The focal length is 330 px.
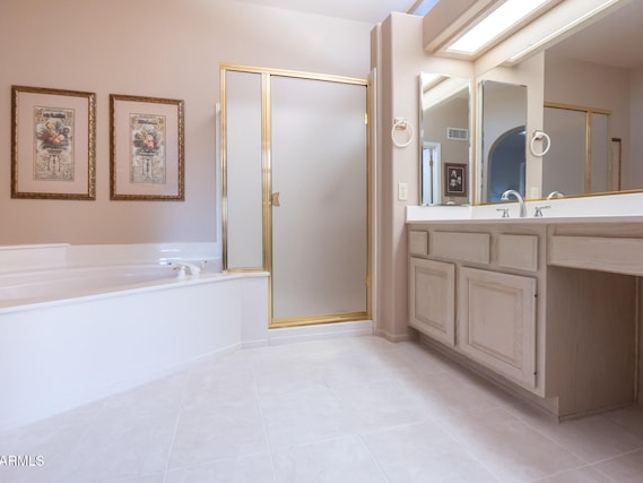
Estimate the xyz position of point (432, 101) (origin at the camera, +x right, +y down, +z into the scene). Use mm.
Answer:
(791, -1001, 2379)

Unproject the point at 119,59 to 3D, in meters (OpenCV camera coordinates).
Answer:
(-1.68, -1.52, 2.80)

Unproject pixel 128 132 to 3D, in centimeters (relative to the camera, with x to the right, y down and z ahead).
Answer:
(-163, -92, 284)

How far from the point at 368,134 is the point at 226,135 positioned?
1.02 m

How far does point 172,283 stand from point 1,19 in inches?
103

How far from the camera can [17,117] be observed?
8.64 ft

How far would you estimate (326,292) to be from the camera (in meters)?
2.52

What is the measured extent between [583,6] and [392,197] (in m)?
1.39

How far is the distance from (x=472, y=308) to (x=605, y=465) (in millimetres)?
737

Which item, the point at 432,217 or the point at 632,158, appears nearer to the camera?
the point at 632,158

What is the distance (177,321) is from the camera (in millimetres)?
1905

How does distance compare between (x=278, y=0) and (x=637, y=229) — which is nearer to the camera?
(x=637, y=229)

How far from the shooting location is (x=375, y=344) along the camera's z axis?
90.6 inches

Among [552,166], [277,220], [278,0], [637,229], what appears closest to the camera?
[637,229]

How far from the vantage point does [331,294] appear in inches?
99.6

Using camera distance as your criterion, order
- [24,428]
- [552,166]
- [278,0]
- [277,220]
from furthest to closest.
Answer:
[278,0] → [277,220] → [552,166] → [24,428]

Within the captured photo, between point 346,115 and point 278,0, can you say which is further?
point 278,0

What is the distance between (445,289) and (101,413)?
179cm

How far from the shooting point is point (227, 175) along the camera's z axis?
7.31 feet

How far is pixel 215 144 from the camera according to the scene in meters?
3.04

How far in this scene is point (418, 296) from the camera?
7.24 feet

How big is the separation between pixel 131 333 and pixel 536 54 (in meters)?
2.79

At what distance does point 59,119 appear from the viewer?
2710mm
